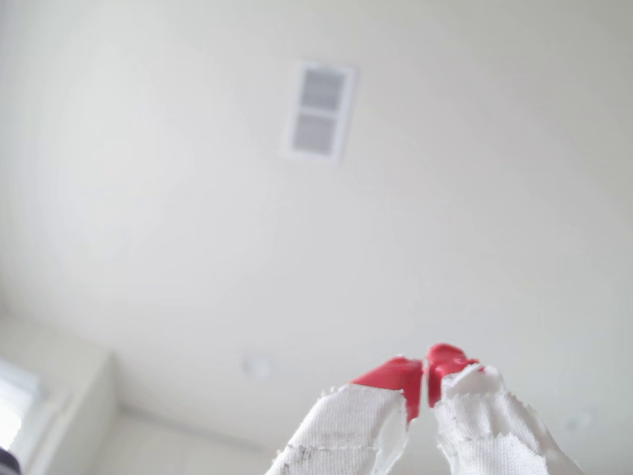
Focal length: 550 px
Guess how far the spot at (383, 235) is from the lens. I need it in m.
roughly 1.34 m
The spot at (504, 347) from the spot at (115, 142), distance (m)?
roughly 1.21 m
What is the depth value of the spot at (293, 79) (m)?
roughly 1.23 m
What's the depth of the spot at (115, 142) in this frame (m)?
roughly 1.36 m
Give me the range from the camera to the spot at (296, 242). I need it in m.
roughly 1.39 m
What is the distance between the spot at (293, 79) and the spot at (176, 225), measured point to point (m)?
roughly 0.51 m
Give me the range from the camera to the spot at (176, 225). I need it in m.
roughly 1.42 m
